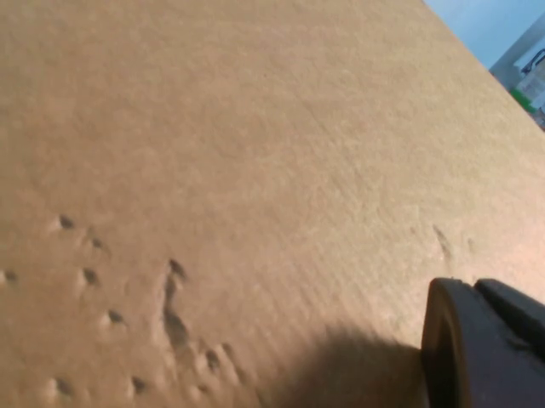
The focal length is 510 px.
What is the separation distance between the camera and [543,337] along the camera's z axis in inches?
3.50

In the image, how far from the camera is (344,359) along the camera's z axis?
105mm

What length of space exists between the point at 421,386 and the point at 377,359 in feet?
0.039

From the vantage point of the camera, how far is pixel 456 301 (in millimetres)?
102

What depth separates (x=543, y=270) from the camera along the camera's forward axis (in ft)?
0.535

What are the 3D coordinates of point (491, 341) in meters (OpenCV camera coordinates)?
(0.039, 0.022, 0.089)

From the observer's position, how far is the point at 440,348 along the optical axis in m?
0.103

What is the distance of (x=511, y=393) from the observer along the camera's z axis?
7.5cm

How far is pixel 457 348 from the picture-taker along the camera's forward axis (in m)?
0.087

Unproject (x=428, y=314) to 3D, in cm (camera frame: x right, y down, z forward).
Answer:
(3.6, 2.3, 11.4)

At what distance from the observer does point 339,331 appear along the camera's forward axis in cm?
10.8

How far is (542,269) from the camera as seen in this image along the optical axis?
0.537ft

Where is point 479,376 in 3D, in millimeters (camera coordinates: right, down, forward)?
(32, 25, 79)

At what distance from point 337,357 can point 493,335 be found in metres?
0.029

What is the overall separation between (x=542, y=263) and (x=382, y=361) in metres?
0.086

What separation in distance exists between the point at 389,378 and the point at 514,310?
0.094 feet

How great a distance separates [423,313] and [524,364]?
0.041m
